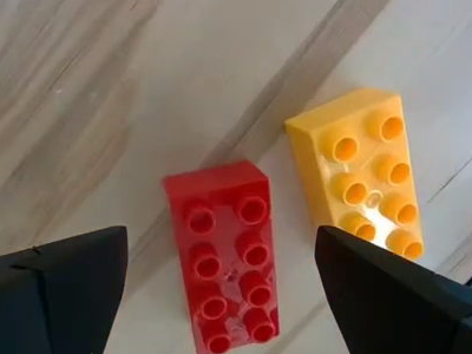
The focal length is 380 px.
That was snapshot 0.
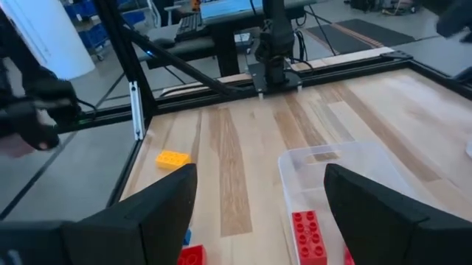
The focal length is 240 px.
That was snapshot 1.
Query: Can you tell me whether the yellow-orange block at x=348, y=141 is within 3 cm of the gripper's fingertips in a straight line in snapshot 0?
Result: No
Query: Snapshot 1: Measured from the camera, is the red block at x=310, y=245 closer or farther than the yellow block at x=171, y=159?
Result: Closer
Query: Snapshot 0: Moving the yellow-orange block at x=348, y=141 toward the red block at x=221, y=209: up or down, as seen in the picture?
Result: Down
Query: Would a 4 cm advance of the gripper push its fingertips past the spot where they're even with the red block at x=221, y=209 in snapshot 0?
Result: Yes
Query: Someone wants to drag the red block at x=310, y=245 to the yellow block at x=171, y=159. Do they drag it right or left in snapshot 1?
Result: Left
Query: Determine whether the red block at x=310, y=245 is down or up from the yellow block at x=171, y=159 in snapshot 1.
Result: Down
